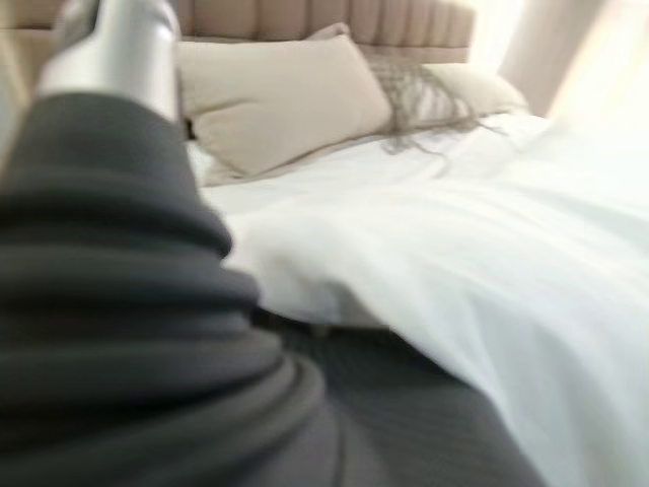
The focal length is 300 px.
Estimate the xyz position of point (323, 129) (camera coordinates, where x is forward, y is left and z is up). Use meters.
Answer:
(0.754, -0.063, 0.283)

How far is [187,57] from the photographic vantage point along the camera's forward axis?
26.15 inches

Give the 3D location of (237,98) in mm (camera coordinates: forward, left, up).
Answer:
(659, 132, 312)

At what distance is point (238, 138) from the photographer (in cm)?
64.9

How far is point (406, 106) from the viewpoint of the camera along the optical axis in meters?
0.91

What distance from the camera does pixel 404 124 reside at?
2.983 feet

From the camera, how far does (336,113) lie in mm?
780

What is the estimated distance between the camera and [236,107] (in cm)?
65.5

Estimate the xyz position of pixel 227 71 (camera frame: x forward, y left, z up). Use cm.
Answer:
(67.5, 15.7, 38.1)

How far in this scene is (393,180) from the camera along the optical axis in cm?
67.9

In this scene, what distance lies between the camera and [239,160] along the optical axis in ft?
2.12

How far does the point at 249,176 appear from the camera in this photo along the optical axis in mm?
645
